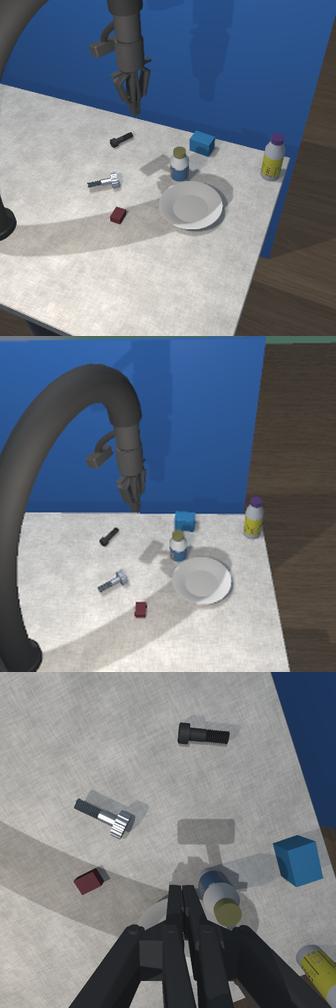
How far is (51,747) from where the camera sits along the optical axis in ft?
0.98

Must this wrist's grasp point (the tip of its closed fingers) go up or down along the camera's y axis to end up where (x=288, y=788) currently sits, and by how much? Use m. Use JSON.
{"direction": "up", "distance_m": 0.111}

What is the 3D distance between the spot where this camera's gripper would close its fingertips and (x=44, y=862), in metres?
0.28

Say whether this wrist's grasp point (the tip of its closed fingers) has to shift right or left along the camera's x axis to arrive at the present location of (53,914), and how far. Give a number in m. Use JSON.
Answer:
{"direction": "left", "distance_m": 0.192}

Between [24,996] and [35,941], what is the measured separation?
117mm

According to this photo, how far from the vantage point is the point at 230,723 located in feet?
0.97

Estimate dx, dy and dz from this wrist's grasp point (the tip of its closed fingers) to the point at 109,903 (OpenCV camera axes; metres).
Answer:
(-0.103, 0.065, 0.217)

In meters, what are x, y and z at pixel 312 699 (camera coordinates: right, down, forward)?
(0.433, -0.422, 0.660)

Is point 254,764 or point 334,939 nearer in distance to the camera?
point 254,764

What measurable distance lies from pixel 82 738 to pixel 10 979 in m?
0.42

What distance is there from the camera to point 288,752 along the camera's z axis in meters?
0.30

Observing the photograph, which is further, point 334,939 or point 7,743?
point 334,939

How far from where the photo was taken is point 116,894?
349 mm

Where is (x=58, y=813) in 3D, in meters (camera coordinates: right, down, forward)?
(-0.158, -0.039, 0.318)

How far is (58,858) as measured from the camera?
333mm

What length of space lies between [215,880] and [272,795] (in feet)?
0.49

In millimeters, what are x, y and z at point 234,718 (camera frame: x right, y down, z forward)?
(89, -163, 294)

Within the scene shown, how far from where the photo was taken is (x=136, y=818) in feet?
1.06

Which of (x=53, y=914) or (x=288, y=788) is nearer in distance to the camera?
(x=288, y=788)

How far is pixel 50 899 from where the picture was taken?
349 mm

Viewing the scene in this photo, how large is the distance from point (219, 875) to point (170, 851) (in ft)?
0.26

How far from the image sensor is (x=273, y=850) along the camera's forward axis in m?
0.34

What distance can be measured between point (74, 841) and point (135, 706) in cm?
20.6

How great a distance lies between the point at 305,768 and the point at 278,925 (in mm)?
708

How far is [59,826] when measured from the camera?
32.2 cm
